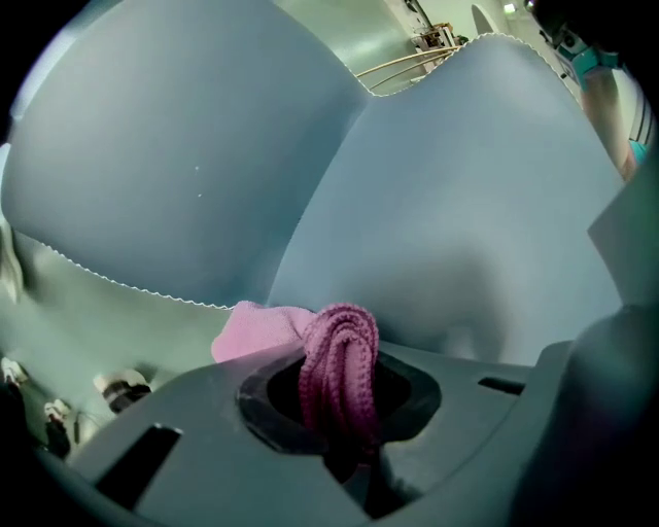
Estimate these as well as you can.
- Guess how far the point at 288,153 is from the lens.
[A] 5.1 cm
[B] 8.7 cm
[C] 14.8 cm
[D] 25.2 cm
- [C] 14.8 cm
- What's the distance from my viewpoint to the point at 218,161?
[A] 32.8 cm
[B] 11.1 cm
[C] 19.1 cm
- [B] 11.1 cm
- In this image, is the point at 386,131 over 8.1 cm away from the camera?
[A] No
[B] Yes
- [B] Yes
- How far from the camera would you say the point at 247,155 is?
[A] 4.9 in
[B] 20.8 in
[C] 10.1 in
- [A] 4.9 in
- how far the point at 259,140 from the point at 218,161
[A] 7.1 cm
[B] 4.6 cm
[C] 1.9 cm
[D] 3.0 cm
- [B] 4.6 cm
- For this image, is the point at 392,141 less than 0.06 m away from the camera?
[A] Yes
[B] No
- [B] No
